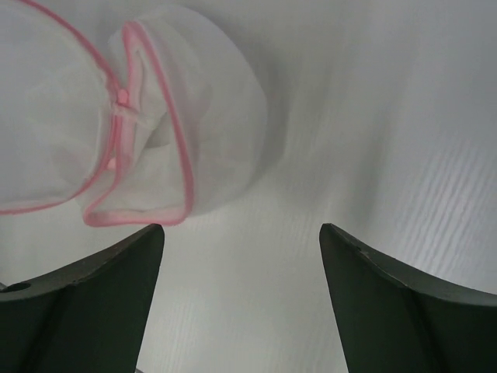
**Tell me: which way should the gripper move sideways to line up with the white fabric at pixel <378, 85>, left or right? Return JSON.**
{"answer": "right"}

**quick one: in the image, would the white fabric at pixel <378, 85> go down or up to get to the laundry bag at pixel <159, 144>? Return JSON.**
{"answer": "down"}

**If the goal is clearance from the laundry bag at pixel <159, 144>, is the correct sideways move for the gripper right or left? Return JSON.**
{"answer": "right"}

